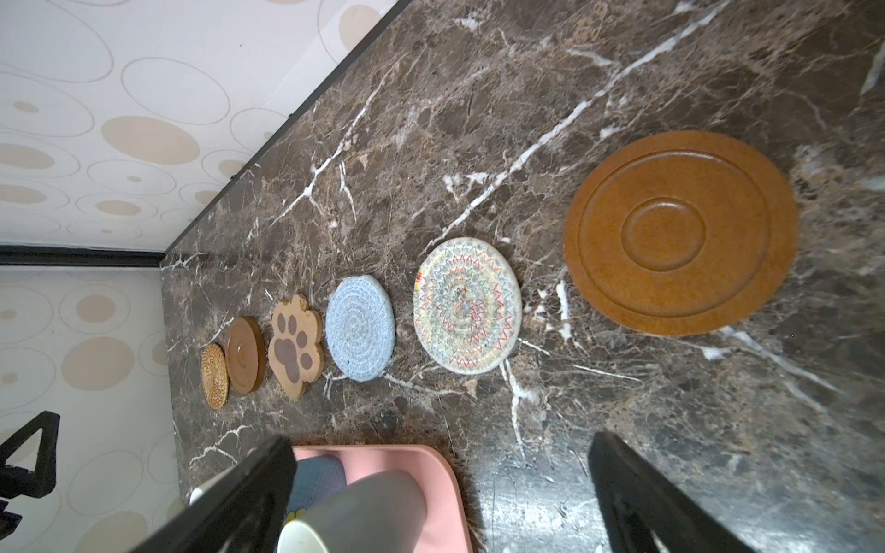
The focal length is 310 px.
**how far is the hand from the brown paw-shaped coaster at 296,354 at the finger tips
Tell me briefly.**
35.6 centimeters from the fingertips.

